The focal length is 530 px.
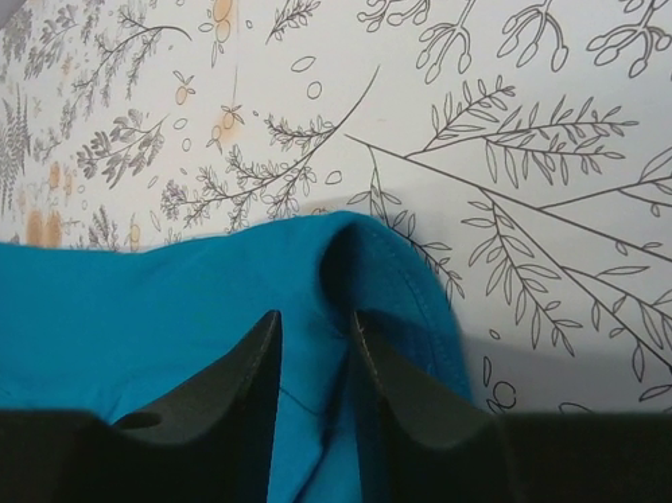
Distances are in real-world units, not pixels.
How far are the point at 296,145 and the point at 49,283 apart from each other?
0.831 feet

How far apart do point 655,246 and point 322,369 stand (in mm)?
97

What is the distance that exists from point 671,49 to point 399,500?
0.097 m

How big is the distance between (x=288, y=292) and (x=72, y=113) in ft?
0.755

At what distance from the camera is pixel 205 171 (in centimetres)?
21.4

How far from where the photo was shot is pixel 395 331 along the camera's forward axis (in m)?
0.145

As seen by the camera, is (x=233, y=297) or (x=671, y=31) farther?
(x=233, y=297)

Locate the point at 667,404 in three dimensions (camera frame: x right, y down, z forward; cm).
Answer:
(6.3, 2.9, 10.1)

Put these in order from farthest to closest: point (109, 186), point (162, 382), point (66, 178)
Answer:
point (66, 178) → point (109, 186) → point (162, 382)

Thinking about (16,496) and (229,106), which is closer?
(16,496)

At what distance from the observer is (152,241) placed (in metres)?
0.245

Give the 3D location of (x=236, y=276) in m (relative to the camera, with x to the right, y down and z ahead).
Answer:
(-0.038, 0.009, 0.199)

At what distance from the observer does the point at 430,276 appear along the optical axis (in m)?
0.138

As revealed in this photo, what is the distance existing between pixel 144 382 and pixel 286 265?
12.3cm

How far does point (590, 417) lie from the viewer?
3.4 cm

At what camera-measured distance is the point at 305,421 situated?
0.547 feet

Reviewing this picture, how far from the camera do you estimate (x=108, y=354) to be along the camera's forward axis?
0.282 m

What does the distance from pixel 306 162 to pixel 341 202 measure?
21 mm

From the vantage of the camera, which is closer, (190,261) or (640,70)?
(640,70)

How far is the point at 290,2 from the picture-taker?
0.178 meters

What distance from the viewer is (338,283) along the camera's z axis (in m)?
0.161

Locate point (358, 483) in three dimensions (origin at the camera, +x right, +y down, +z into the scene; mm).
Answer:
(7, 68, 154)

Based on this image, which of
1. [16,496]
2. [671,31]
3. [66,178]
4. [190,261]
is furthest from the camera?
[66,178]
